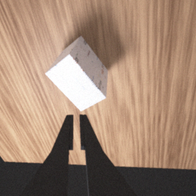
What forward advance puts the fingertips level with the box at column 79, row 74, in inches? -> 3.1 in more.
